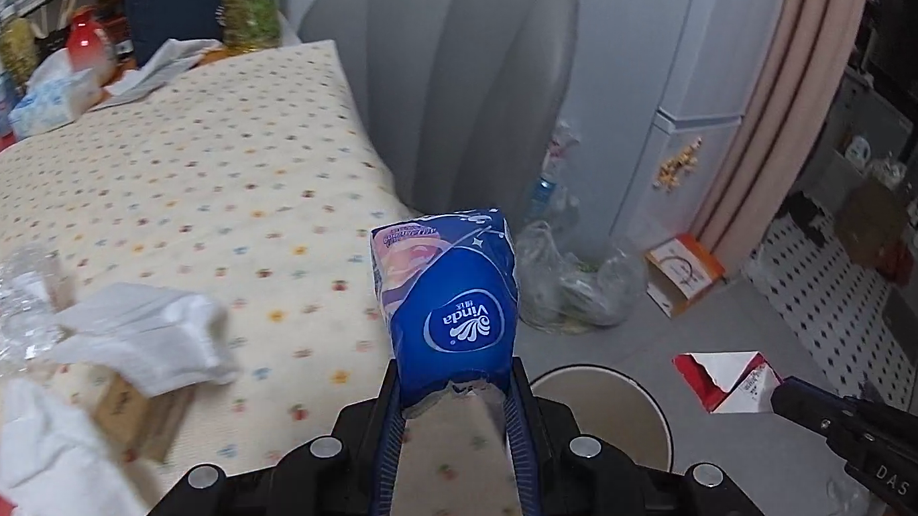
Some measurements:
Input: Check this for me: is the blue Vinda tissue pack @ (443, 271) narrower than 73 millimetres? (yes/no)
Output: yes
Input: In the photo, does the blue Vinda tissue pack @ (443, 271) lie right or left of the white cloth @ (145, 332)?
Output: right
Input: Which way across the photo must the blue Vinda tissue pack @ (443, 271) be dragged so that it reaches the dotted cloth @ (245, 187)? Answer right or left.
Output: left
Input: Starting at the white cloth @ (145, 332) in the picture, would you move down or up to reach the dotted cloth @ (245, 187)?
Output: up
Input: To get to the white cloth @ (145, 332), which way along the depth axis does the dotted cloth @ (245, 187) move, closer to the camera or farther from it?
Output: closer
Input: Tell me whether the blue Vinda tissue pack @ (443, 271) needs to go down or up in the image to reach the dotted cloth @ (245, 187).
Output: up
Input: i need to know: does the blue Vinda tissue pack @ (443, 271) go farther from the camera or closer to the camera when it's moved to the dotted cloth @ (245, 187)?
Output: farther
